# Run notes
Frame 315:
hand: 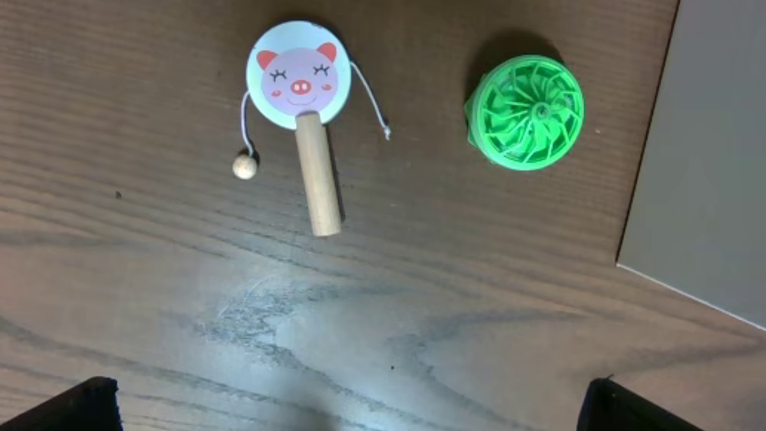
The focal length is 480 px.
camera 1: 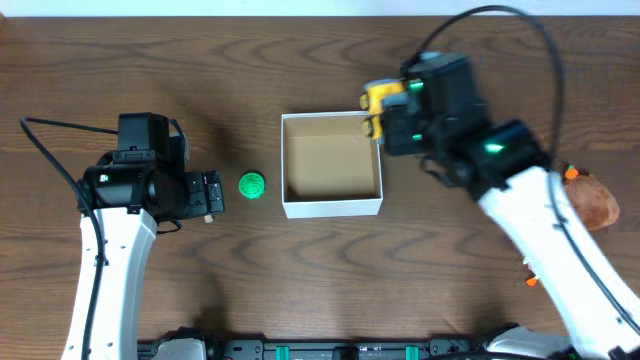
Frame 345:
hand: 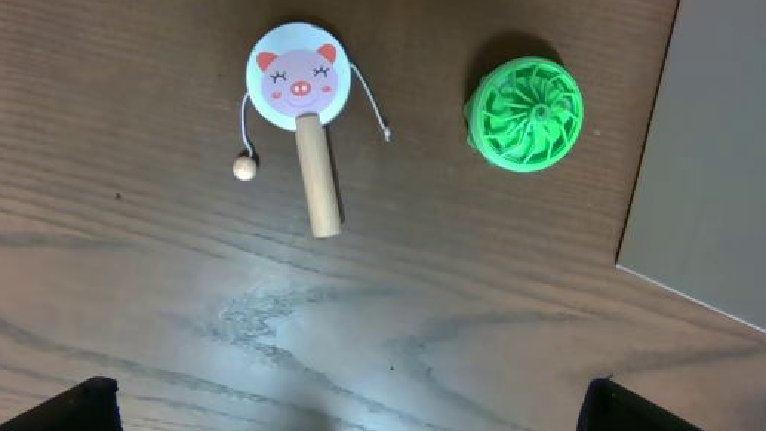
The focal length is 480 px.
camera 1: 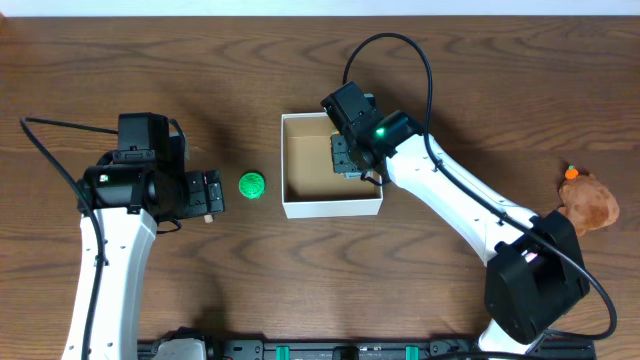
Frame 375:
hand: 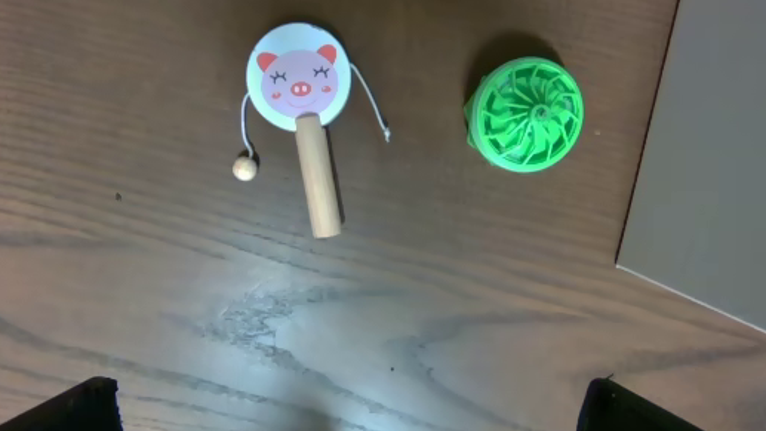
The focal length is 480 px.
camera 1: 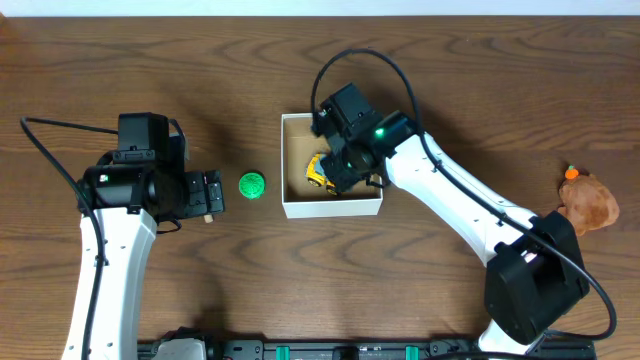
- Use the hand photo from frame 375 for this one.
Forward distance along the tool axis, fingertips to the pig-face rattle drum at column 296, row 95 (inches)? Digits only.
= 6.4
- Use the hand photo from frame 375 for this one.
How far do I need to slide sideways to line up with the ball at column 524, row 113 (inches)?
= right 3.2
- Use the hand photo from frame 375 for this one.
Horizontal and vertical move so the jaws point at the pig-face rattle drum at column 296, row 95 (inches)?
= left 0.8, up 1.2
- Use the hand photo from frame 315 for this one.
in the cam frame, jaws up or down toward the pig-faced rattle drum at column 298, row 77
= up
